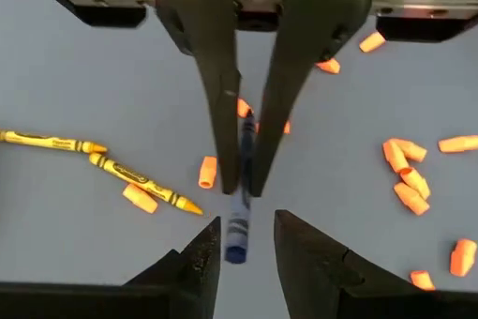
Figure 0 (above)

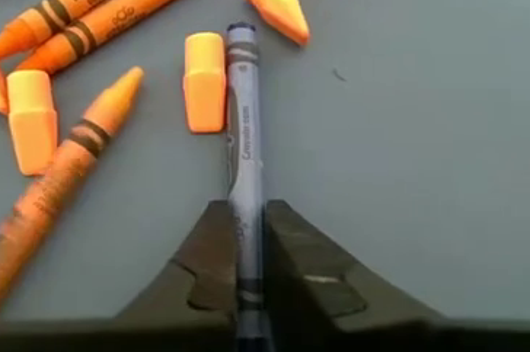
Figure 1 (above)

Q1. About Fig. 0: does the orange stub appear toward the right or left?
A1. right

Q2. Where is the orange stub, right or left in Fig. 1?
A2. left

